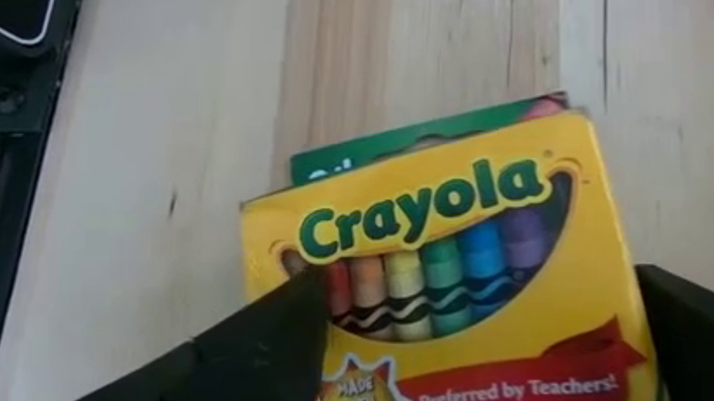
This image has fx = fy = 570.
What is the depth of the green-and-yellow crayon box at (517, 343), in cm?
9.4
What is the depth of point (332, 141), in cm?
13.7
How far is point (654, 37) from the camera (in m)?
0.13
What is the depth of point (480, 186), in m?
0.10
